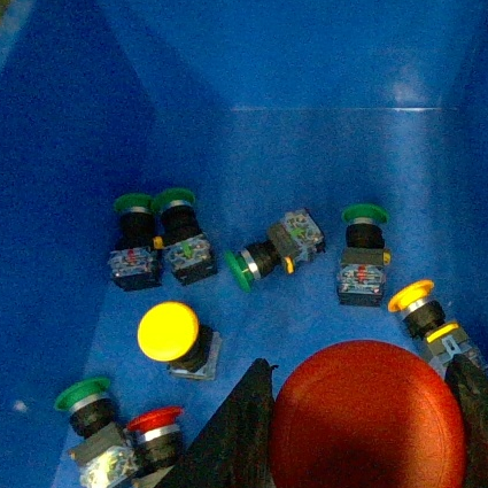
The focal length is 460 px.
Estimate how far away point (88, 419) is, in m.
0.312
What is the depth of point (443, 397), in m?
0.087
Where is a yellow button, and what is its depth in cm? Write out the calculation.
Position in the image: (169, 326)
Edge pixels: (138, 331), (198, 331)
Span in the image = 198 - 138 = 60 px
Actual span: about 3.8 cm
Depth = focal length * actual span / span in the image = 460 * 3.8 / 60 = 29.1 cm
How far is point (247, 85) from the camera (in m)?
0.446
